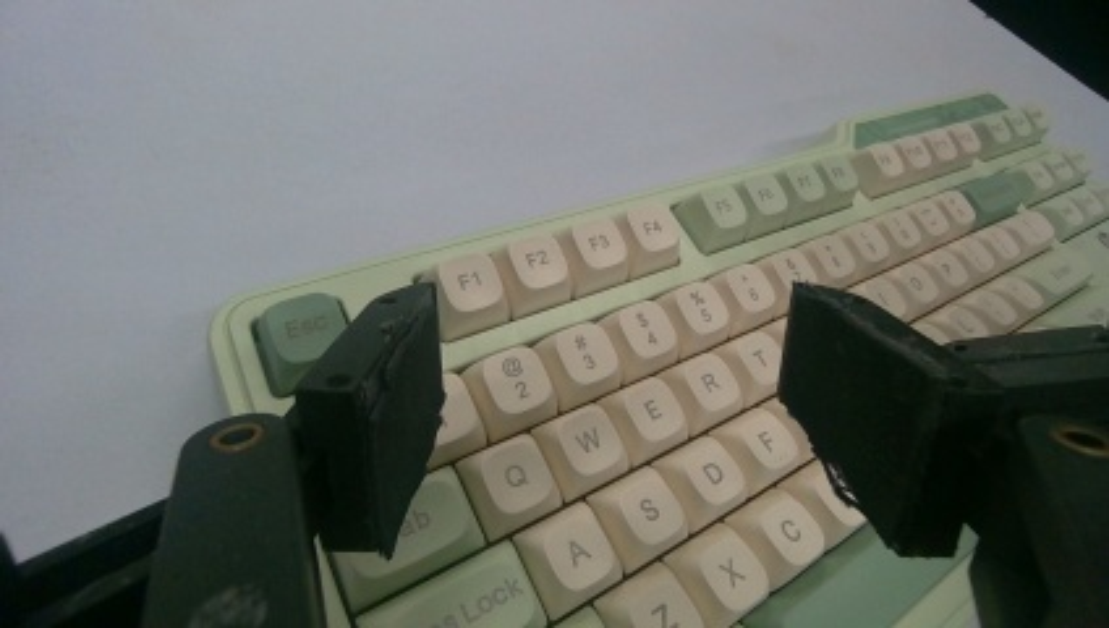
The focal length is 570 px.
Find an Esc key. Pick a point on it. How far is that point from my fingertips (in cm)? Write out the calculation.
Where the fingertips would meet: pixel (605, 324), depth ≈ 11.2 cm
Esc key: pixel (299, 336), depth ≈ 11.7 cm
Forward = object depth - fingertip depth = 11.7 - 11.2 = 0.5 cm
Right of the fingertips ≈ -6.3 cm
Down from the fingertips ≈ 0.3 cm
Total distance = √(forward² + right² + down²) = √(0.5² + (-6.3)² + 0.3²) = 6.3 cm
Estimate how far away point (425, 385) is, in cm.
8.7
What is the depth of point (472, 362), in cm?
13.5
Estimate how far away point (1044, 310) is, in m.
0.201
